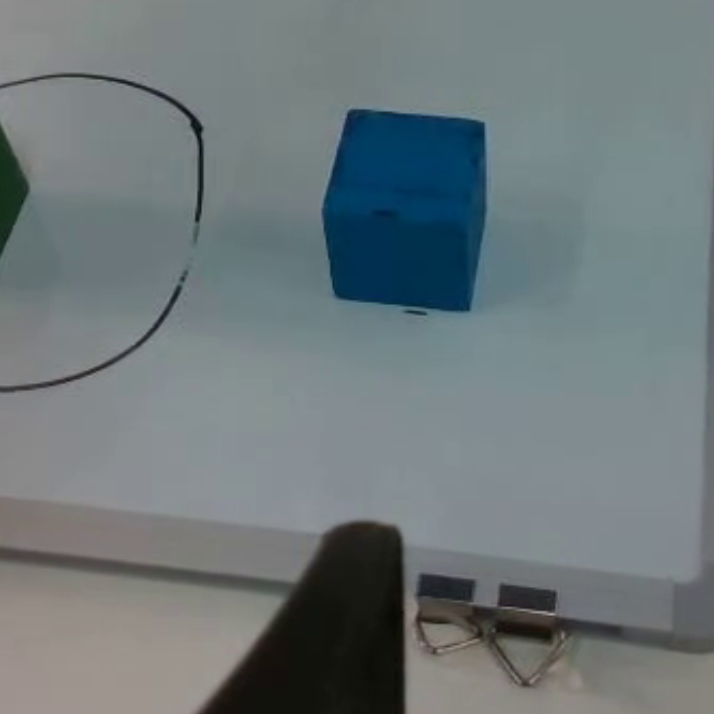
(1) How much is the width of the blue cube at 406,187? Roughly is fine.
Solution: 5 centimetres
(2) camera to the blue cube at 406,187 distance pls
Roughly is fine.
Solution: 44 centimetres
